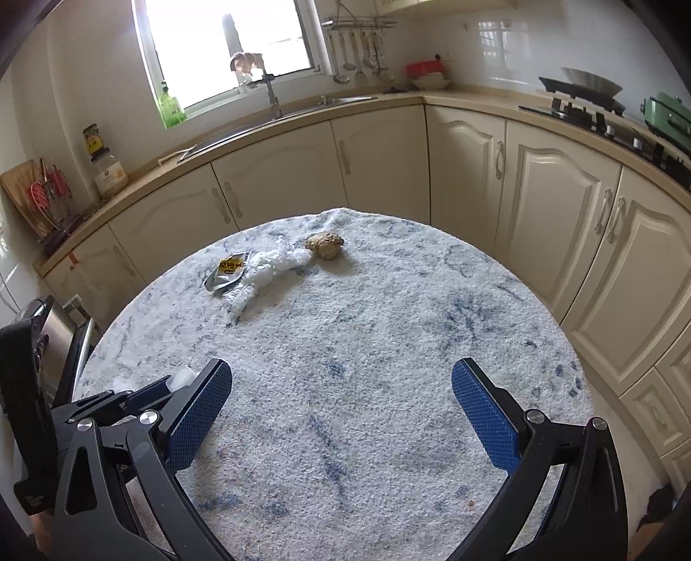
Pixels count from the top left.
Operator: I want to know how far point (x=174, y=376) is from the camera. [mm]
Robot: 188 millimeters
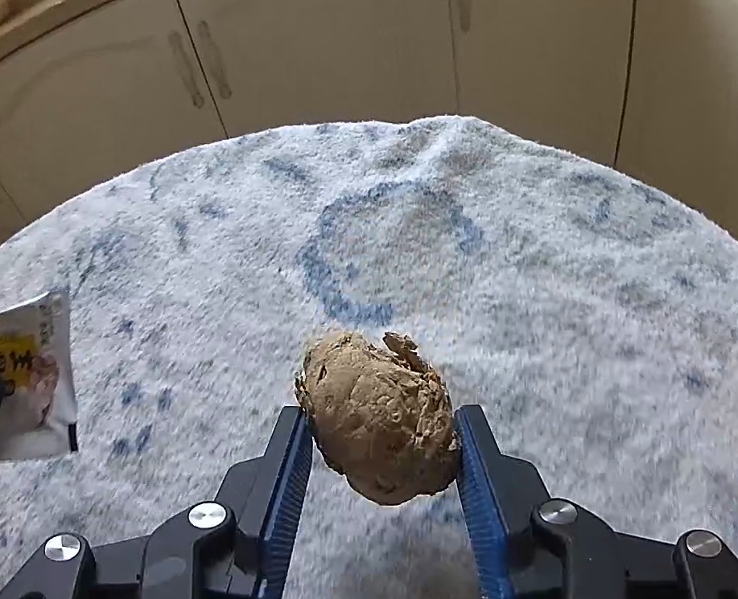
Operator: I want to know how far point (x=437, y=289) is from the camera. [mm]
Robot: 177 millimeters
